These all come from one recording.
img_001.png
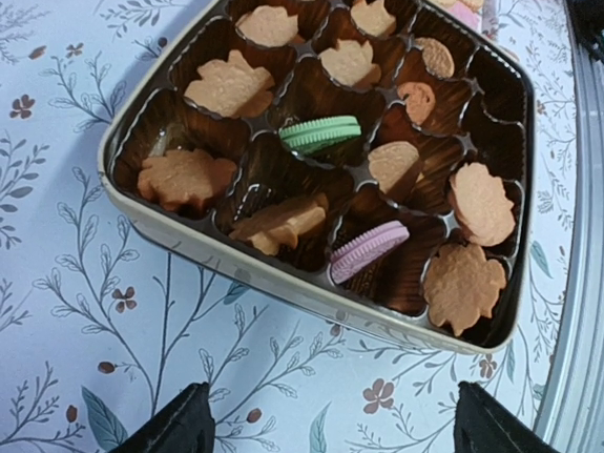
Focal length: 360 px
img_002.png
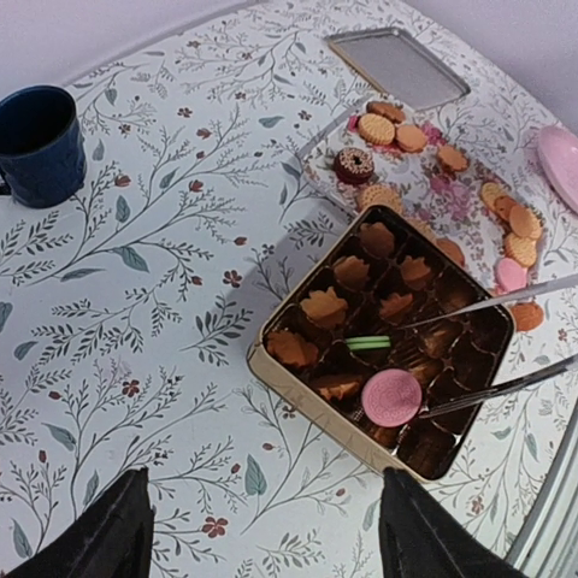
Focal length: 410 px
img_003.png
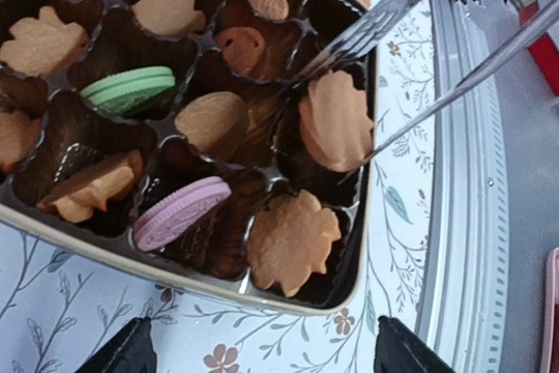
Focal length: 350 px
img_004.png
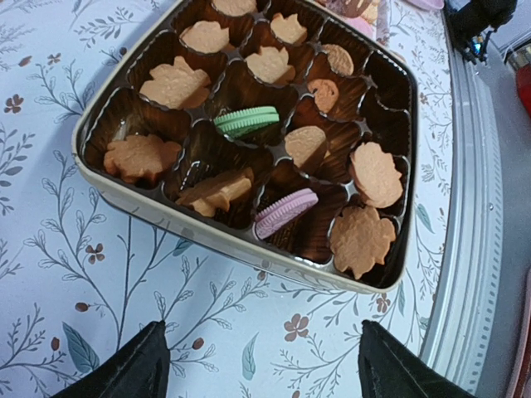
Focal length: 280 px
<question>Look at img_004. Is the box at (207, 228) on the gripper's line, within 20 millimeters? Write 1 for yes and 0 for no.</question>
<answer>0</answer>
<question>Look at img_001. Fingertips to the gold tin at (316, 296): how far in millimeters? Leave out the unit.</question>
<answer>40</answer>
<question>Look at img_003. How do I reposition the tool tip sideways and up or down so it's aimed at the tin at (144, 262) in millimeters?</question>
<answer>left 38; up 14</answer>
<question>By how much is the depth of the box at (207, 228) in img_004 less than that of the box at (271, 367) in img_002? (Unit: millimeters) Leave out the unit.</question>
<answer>175</answer>
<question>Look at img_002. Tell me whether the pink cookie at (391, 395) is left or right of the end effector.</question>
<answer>right</answer>
